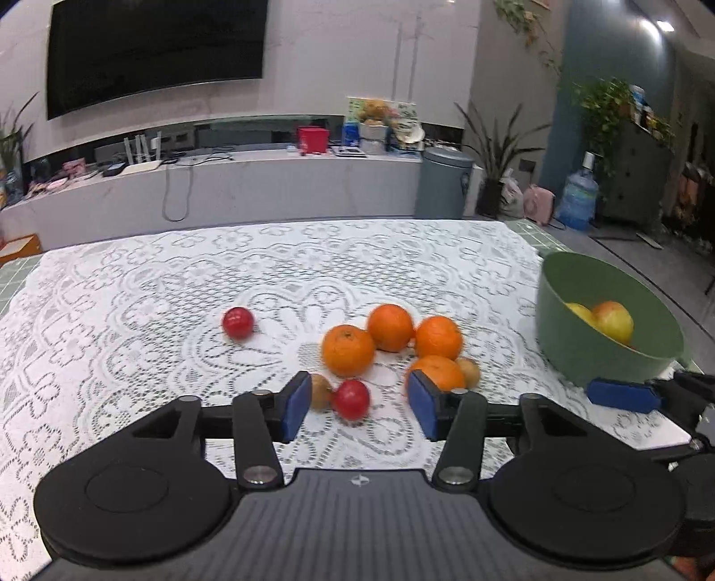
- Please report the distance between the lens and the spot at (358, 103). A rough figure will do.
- Approximately 1.6 metres.
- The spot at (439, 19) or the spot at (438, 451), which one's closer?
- The spot at (438, 451).
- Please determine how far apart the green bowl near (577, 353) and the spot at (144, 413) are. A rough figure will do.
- Approximately 0.4 metres.
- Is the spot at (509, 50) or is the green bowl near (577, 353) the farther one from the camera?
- The spot at (509, 50).
